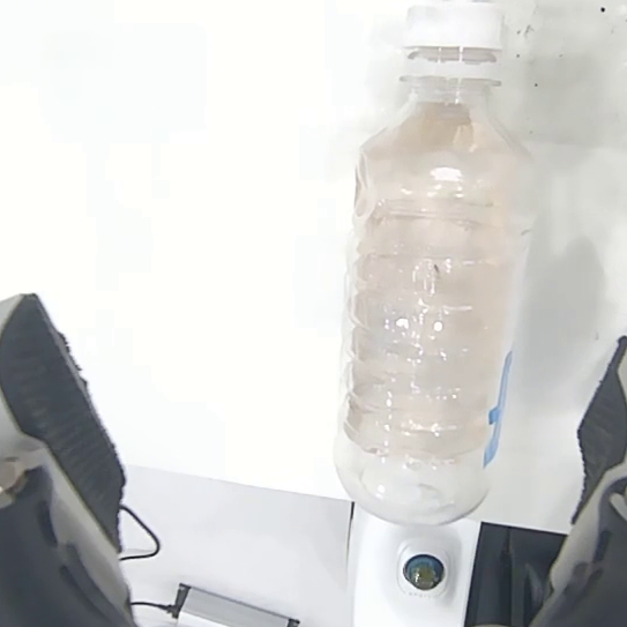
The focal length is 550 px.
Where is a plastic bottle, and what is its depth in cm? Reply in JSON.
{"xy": [434, 301], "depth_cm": 18.1}
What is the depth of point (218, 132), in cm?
22.1
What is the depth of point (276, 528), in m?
1.193
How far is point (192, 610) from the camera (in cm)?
121.5
